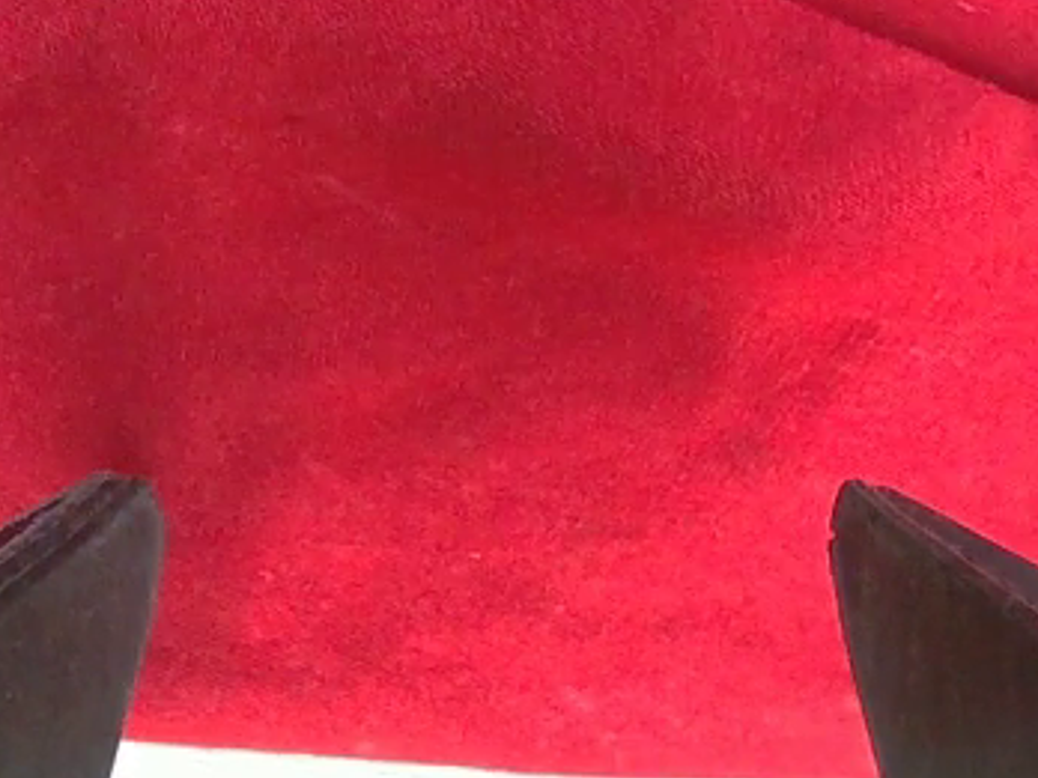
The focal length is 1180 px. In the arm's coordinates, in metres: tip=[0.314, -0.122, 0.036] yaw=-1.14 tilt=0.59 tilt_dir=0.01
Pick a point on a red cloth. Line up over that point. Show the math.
Red cloth: at (505, 120)
Where the gripper would land: (458, 452)
Gap right in the picture ≈ 0.007 m
Gap up in the picture ≈ 0.046 m
Picture right, in the arm's axes = (cos(yaw), sin(yaw)) = (cos(-1.14), sin(-1.14)) = (0.418, -0.909)
Picture up, in the arm's axes = (-sin(yaw), cos(yaw)) = (0.909, 0.418)
Move = gap right * picture right + gap up * picture up = 0.007 * (0.418, -0.909) + 0.046 * (0.909, 0.418) = (0.045, 0.013) m
Goal = tip + move = (0.314, -0.122) + (0.045, 0.013) = (0.359, -0.109) m
Distance to move = sqrt(0.045^2 + 0.013^2) = 0.047 m
Lined up already (within 0.02 m)? 0.047 >= 0.02, so no
